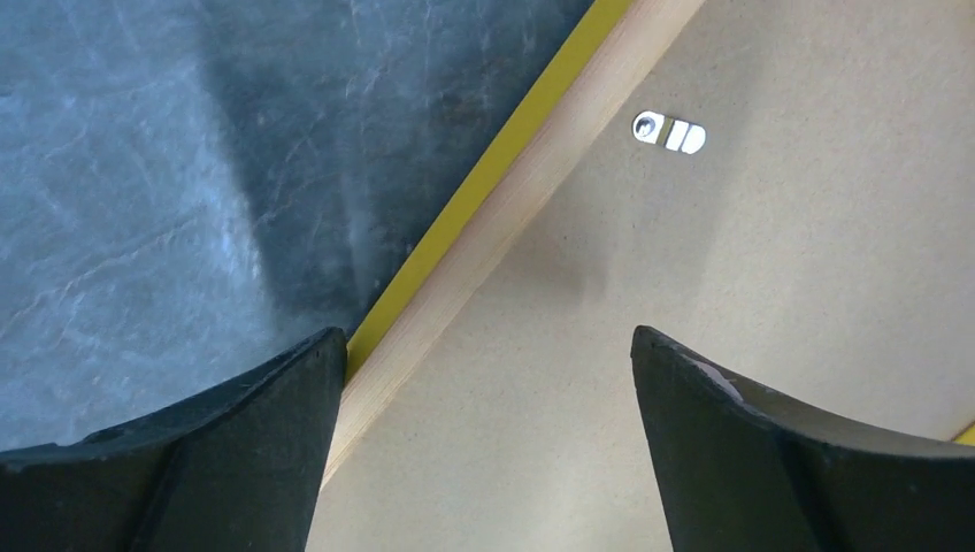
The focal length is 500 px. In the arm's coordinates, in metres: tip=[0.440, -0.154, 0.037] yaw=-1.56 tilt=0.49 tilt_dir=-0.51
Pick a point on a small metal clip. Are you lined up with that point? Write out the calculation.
Small metal clip: pixel (665, 131)
Spot straight below the gripper: (477, 314)
Gap right in the image: about 0.059 m
Gap up in the image: about 0.056 m
Image right, in the arm's axes = (cos(yaw), sin(yaw)) = (cos(-1.56), sin(-1.56)) = (0.011, -1.000)
Image up, in the arm's axes = (-sin(yaw), cos(yaw)) = (1.000, 0.011)
Move = gap right * image right + gap up * image up = 0.059 * (0.011, -1.000) + 0.056 * (1.000, 0.011) = (0.057, -0.058) m
Goal = tip + move = (0.440, -0.154) + (0.057, -0.058) = (0.497, -0.212) m
Length of the move = sqrt(0.057^2 + (-0.058)^2) = 0.081 m
Lined up (within 0.02 m)? 0.081 >= 0.02, so no
